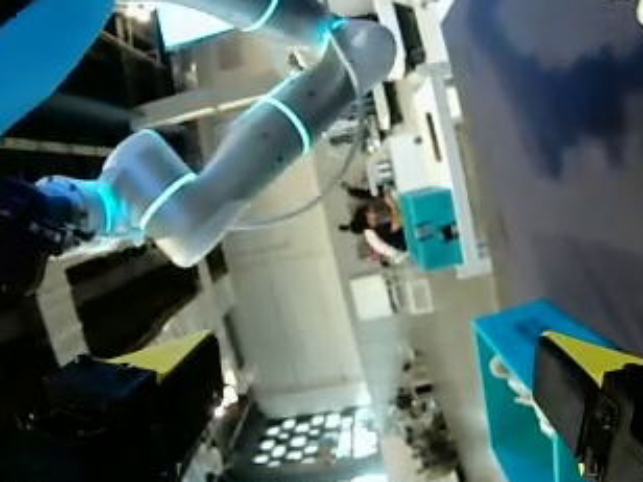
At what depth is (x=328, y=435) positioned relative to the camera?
7.01m

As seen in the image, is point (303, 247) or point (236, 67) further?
point (303, 247)

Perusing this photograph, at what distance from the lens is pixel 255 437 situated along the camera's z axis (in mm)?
7249

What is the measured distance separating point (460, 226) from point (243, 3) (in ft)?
3.99

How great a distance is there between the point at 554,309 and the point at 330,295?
6.31m

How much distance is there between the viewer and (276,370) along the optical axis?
24.022 ft

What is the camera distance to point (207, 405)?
0.333 feet

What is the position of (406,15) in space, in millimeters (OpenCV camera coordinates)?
(770, -2126, 3736)

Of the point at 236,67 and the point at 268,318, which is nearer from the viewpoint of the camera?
the point at 236,67

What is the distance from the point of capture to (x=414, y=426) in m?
6.65

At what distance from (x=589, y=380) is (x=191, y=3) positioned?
545mm

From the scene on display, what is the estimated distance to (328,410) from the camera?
7.27m

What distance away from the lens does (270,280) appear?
7.05 meters

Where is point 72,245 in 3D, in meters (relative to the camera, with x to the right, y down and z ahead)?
(-0.276, 0.014, 0.433)

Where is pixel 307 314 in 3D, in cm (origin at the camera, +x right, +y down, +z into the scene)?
(-23.1, 117.7, 705.2)

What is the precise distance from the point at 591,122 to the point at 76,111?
217.19 inches

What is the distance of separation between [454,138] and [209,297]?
616.3 centimetres

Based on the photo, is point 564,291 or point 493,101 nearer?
point 564,291

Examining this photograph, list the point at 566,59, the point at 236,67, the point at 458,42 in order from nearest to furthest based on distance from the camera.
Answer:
the point at 566,59 < the point at 458,42 < the point at 236,67

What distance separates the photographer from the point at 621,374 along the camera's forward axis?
0.07m

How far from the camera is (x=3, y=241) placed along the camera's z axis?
32.8 centimetres

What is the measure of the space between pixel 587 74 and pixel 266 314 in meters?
7.01

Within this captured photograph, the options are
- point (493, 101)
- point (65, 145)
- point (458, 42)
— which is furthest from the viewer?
point (65, 145)
